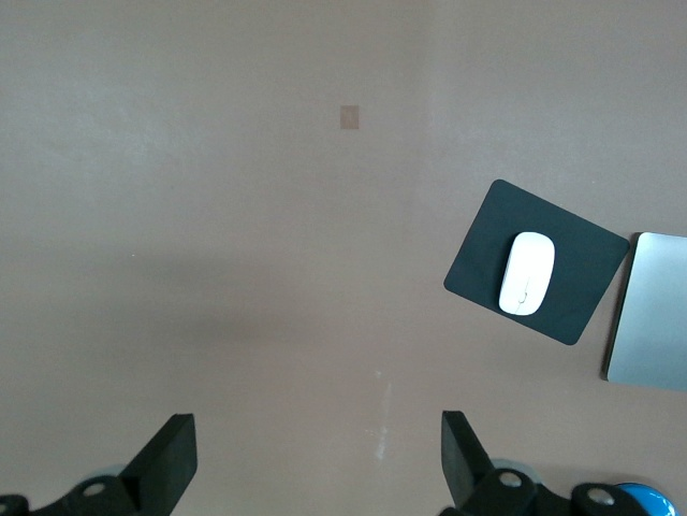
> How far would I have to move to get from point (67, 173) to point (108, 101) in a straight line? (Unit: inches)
4.4 inches
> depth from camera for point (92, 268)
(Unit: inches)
22.4 inches
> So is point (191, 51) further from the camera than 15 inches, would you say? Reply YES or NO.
YES
